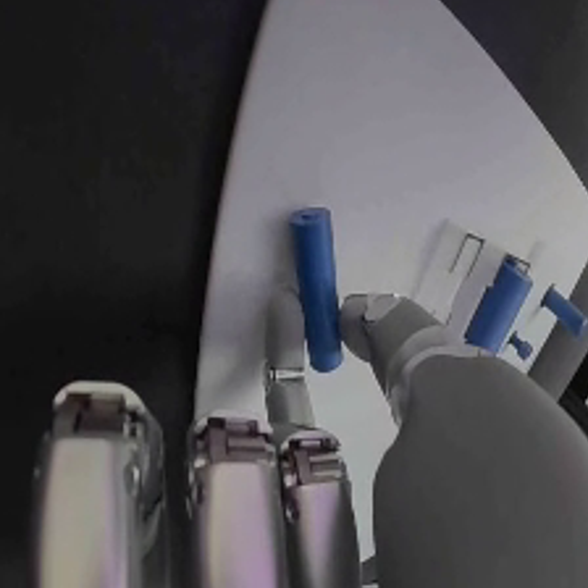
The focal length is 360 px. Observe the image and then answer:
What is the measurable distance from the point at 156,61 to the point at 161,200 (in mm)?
33

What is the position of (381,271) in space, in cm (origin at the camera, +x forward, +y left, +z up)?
(16.1, -4.0, 0.9)

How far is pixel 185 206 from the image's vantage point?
113mm

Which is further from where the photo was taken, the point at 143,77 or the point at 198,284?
the point at 198,284

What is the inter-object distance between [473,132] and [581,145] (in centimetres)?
14.2

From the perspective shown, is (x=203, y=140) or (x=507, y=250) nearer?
(x=203, y=140)

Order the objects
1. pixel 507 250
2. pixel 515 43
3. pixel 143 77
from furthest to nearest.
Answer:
pixel 507 250 → pixel 515 43 → pixel 143 77

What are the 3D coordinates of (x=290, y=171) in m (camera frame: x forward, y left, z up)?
(0.121, 0.002, 0.034)

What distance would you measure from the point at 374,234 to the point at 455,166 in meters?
0.050

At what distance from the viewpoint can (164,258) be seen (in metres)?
0.116

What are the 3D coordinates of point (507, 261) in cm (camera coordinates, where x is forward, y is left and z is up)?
(17.9, -12.0, 2.0)

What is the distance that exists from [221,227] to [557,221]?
248mm

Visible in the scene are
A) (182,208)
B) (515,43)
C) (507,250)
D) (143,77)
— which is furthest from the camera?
(507,250)

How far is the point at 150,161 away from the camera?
102 millimetres

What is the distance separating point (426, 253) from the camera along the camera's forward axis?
170mm

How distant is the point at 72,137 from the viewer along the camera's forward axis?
88 millimetres

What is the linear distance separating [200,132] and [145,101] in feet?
0.060

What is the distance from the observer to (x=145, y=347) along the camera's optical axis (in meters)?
0.125

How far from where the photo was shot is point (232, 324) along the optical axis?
0.136 meters

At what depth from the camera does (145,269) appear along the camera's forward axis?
0.114 metres

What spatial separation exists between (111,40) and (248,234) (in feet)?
0.215

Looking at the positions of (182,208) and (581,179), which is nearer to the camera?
(182,208)

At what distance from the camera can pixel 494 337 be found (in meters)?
0.180
